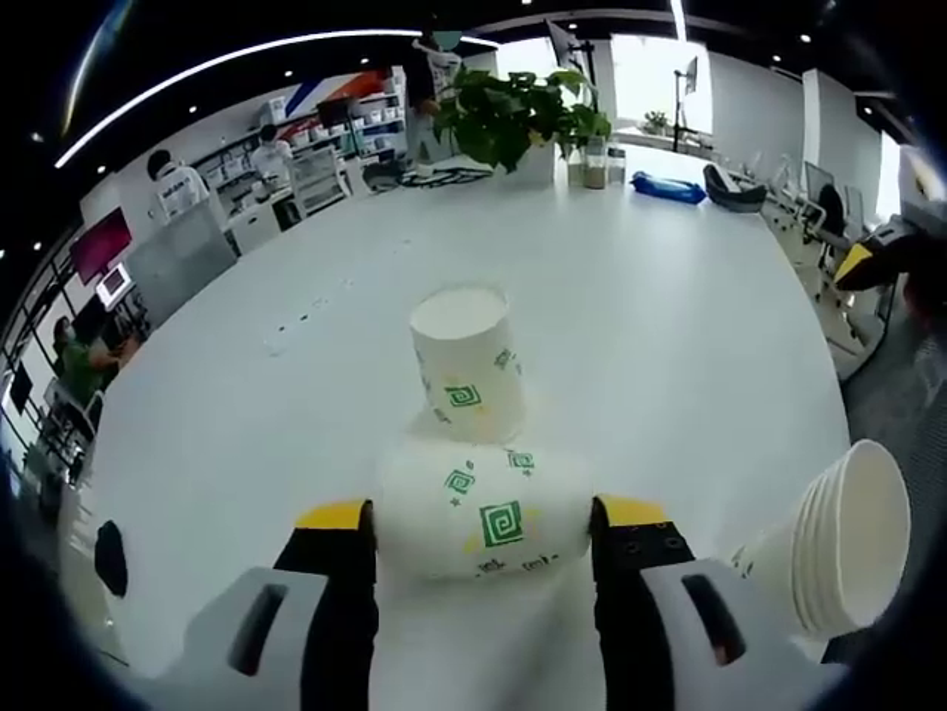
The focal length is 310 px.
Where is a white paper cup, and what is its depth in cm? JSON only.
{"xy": [468, 359], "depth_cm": 15.2}
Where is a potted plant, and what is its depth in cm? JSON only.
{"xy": [508, 122], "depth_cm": 49.5}
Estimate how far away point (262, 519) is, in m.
0.163
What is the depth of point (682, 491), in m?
0.148
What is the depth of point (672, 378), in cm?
20.9
